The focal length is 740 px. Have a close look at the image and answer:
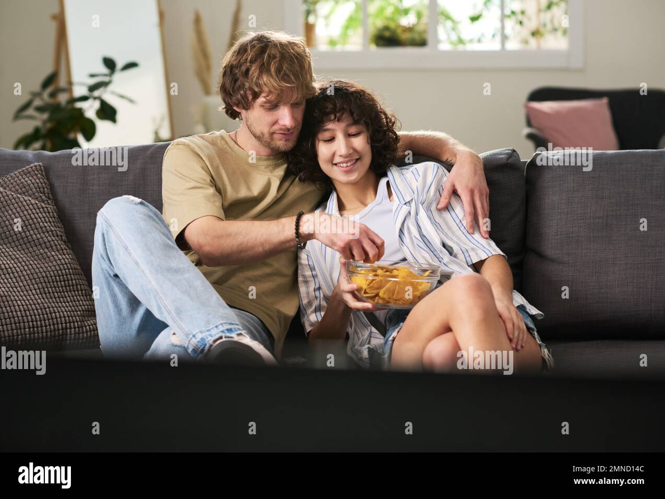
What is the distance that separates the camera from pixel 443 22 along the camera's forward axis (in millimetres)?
5017

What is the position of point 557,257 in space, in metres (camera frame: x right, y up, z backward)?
(0.56, -0.02, -1.84)

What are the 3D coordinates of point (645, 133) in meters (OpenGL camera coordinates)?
(1.83, 0.67, -4.29)

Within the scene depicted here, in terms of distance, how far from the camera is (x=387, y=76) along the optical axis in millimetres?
5016

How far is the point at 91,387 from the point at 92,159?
1.15m

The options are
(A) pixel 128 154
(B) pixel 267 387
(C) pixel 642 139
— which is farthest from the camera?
(C) pixel 642 139

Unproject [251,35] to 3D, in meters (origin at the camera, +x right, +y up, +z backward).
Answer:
(-0.21, 0.54, -1.87)

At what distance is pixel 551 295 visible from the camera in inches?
72.2

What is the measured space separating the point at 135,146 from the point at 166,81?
2937 mm

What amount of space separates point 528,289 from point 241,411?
1115 millimetres

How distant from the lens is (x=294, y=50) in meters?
1.80

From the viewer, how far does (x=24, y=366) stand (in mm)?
1381

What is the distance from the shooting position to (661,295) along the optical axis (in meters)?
1.78

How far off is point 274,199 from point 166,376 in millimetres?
914

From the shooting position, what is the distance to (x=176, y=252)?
4.81ft

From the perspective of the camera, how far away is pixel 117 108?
4685 millimetres

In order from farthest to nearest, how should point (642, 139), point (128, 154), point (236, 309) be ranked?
point (642, 139) → point (128, 154) → point (236, 309)

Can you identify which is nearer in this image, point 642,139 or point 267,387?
point 267,387

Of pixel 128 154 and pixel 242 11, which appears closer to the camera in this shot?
pixel 128 154

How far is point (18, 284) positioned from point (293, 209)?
68cm

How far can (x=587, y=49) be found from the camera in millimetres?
4937

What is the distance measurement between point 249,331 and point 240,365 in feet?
2.19

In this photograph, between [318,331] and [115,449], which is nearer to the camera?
[115,449]
